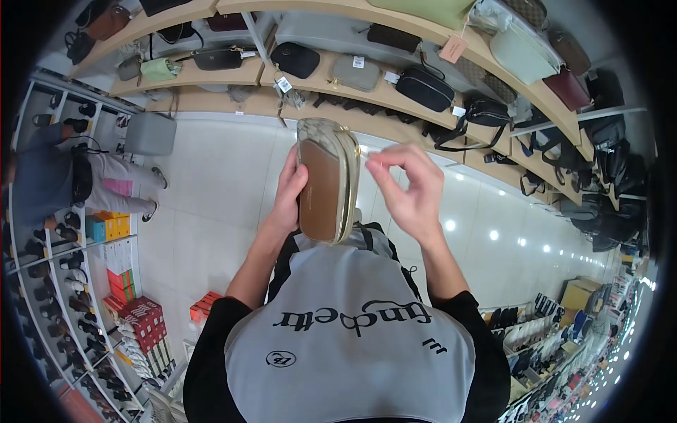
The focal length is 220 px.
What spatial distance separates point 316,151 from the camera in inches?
10.83

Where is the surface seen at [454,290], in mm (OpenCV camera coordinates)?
(227, 148, 333)

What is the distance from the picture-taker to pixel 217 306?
34.6 cm

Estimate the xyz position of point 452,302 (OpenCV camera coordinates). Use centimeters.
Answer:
(23.9, 18.2, 35.1)

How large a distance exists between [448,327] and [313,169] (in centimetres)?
28.3

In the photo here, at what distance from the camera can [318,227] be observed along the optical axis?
33.7 centimetres

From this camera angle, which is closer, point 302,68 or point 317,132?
point 317,132

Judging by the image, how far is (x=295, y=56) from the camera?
0.680 metres

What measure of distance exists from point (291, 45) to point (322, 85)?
0.726 ft

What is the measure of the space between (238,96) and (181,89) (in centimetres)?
56.2

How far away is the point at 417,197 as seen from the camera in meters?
0.257

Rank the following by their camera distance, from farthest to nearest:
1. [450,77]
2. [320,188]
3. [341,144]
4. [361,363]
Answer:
[450,77] → [320,188] → [341,144] → [361,363]

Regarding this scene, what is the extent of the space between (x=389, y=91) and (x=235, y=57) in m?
0.636

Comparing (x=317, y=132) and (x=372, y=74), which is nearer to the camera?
(x=317, y=132)

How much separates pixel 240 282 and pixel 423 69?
91.8 centimetres

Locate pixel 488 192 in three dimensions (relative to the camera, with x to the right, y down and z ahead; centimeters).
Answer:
(150.5, -16.9, 166.8)

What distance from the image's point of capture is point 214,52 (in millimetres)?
589

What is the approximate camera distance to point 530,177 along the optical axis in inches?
46.62

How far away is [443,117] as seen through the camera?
29.72 inches

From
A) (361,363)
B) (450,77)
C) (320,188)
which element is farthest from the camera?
(450,77)

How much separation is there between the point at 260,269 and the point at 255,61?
822 millimetres

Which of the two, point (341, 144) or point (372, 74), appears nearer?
point (341, 144)

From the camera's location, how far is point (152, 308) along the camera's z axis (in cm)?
130.1
